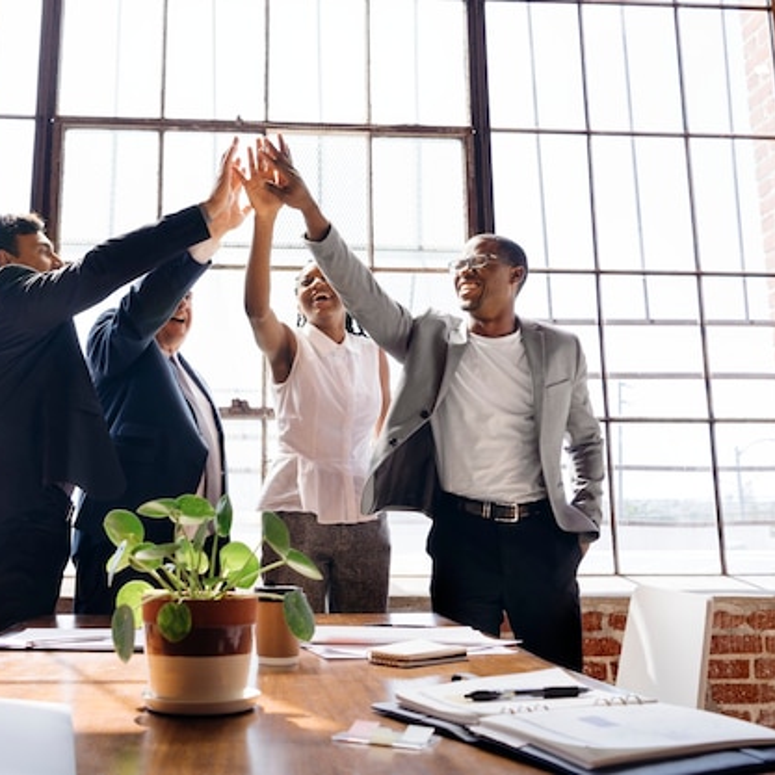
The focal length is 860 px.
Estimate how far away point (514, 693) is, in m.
0.986
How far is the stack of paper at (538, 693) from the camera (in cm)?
97.3
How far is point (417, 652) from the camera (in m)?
1.269
